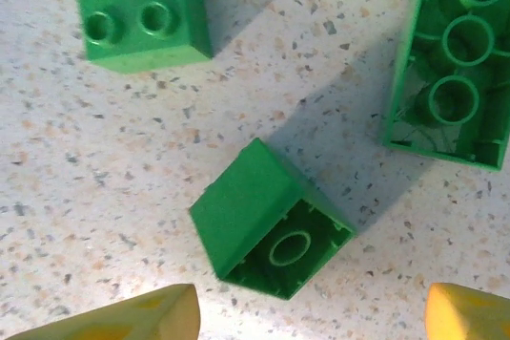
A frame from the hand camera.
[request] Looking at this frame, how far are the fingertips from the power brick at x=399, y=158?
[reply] I'd need a view that shows the power brick, and this one doesn't.
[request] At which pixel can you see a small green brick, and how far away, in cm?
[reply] x=272, y=237, 10.6 centimetres
